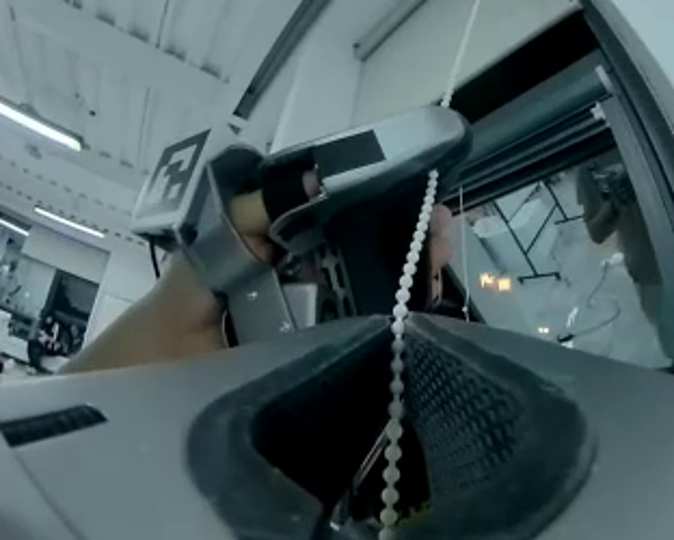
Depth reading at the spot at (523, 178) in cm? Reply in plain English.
Around 53.8 cm.
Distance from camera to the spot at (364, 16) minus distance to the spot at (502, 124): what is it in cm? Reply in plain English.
It's 43.0 cm farther away.
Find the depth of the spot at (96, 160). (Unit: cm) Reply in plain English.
Approximately 297.1 cm.
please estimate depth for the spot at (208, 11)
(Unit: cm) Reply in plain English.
Approximately 130.5 cm.
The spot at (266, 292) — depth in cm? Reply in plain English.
Roughly 16.9 cm.
